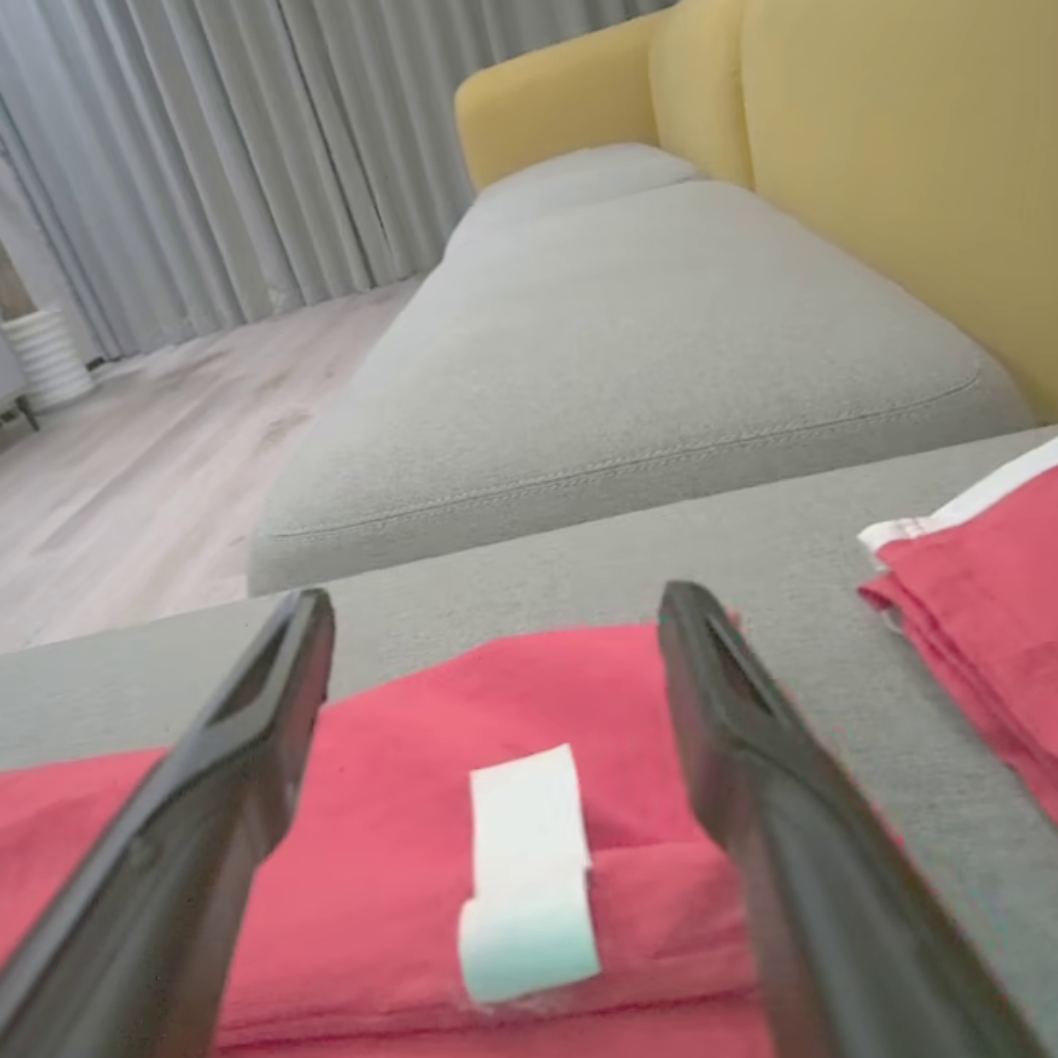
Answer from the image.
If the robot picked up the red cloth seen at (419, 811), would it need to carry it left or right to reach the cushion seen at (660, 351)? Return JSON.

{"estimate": "right"}

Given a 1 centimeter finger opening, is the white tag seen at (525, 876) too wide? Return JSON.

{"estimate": true}

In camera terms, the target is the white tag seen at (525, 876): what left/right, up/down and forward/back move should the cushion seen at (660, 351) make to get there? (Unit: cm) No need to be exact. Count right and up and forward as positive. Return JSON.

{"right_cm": -12, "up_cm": -21, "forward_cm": -43}

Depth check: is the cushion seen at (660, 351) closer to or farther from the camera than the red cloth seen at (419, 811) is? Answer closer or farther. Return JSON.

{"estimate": "farther"}

